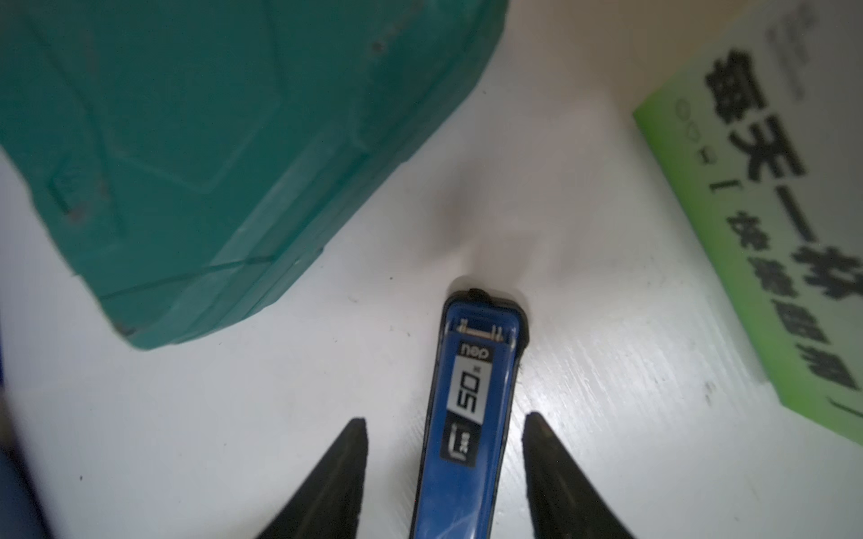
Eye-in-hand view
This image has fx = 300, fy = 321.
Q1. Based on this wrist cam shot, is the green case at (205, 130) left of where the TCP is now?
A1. Yes

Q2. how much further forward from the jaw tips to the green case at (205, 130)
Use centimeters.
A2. 4.1 centimeters

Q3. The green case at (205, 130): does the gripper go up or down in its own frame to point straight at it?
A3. Up

